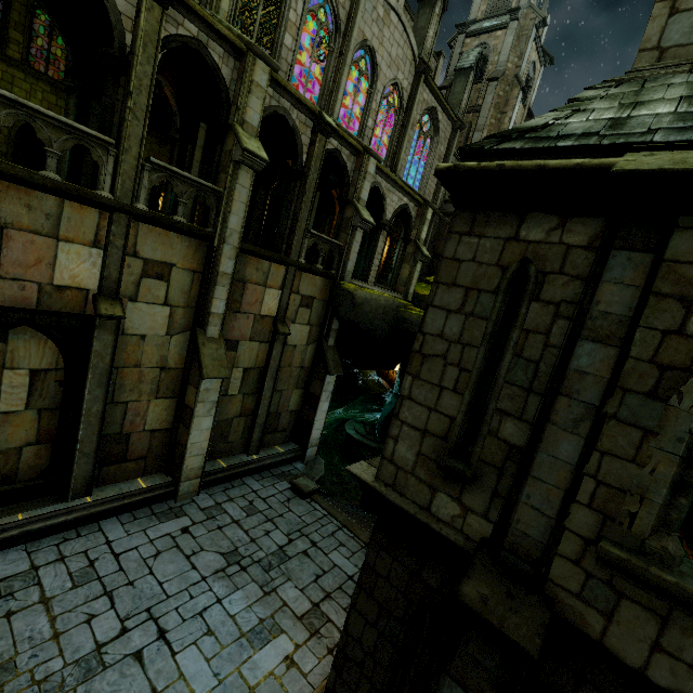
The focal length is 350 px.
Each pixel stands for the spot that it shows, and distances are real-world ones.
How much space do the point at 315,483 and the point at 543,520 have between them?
11.6 meters

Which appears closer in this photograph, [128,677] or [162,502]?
[128,677]

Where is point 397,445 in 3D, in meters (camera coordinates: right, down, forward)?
(0.70, 1.35, 4.72)

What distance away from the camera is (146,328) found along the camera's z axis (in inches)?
402

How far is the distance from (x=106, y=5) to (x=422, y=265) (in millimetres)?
23141

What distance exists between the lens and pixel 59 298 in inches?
333

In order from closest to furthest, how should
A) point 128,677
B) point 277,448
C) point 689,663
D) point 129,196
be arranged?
point 689,663 → point 128,677 → point 129,196 → point 277,448

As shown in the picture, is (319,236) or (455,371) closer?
(455,371)

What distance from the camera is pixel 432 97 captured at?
73.9ft

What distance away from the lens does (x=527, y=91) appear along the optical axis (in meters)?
29.0

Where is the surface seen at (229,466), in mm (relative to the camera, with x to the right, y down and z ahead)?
(-4524, 4608, 13344)

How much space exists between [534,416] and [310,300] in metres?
12.2

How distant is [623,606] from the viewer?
123 inches

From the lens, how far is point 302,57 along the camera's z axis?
27.0m

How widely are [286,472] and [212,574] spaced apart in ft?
19.3

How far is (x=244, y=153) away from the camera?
10.0 meters

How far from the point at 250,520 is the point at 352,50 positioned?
20.4 m

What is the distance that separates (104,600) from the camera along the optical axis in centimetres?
786

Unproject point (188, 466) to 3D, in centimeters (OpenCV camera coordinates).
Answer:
(-521, 396, 1147)

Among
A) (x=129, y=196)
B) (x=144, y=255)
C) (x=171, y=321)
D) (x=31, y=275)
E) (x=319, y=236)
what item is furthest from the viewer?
(x=319, y=236)

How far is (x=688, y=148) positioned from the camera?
122 inches

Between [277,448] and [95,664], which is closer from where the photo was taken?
[95,664]

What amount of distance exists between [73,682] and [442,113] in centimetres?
3053
